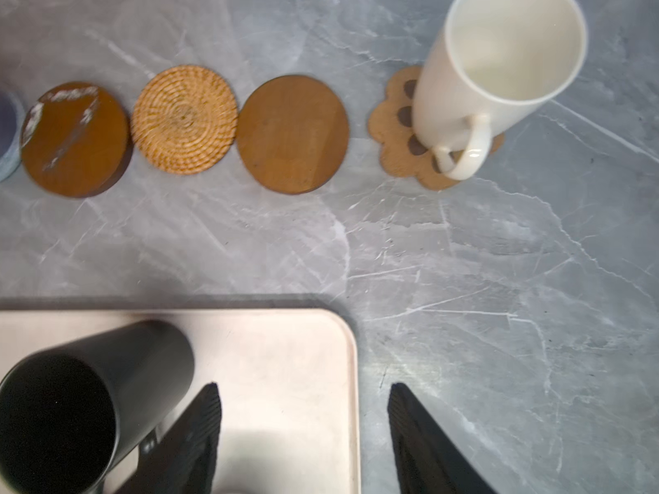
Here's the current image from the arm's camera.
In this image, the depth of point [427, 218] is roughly 27.2 centimetres.
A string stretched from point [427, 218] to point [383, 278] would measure 6.8 centimetres.
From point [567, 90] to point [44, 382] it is 49.7 centimetres.
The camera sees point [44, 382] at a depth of 17.5 centimetres.
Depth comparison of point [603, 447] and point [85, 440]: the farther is point [603, 447].
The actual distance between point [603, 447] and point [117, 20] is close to 60.6 centimetres.
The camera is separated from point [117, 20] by 27.7 centimetres.
